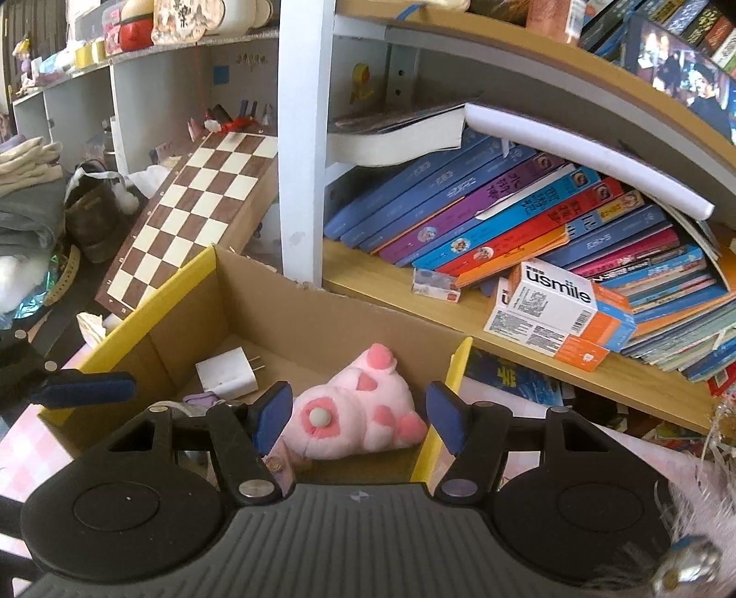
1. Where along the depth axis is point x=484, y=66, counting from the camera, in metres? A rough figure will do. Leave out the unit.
0.39
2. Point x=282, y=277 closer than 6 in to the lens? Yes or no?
No
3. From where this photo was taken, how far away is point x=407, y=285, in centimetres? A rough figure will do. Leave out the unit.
39
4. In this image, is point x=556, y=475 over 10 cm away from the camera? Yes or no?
No
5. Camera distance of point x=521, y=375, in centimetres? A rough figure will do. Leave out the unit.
44
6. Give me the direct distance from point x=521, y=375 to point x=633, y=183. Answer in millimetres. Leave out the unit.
324
